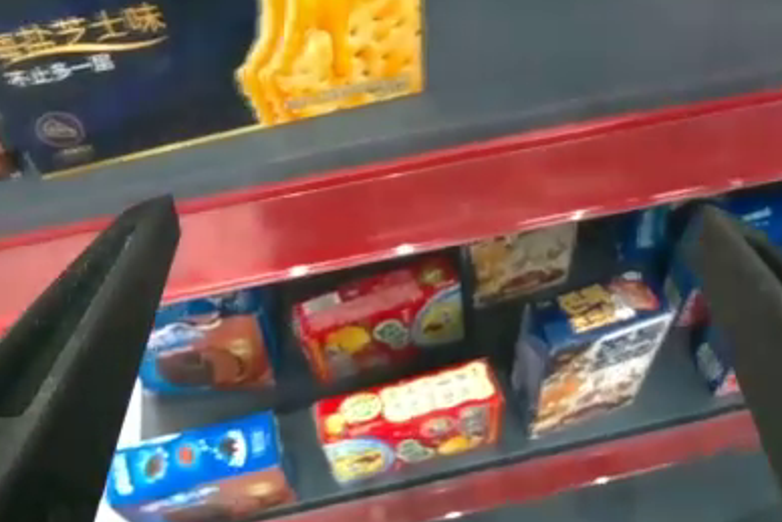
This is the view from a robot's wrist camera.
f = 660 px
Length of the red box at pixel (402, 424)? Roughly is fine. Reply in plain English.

Probably 148 millimeters.

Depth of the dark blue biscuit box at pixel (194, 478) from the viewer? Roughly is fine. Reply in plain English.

It's roughly 501 millimeters from the lens.

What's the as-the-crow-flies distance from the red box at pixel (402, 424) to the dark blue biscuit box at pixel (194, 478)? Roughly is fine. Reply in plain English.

Somewhere around 165 millimeters.

